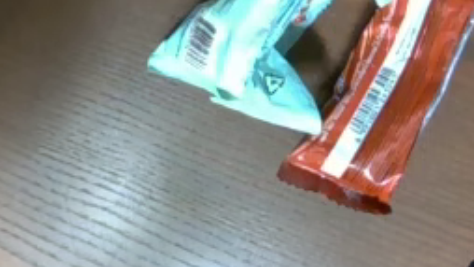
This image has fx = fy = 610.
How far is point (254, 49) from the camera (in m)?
0.246
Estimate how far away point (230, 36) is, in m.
0.250
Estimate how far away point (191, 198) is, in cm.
31.0
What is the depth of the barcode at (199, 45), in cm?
27.8
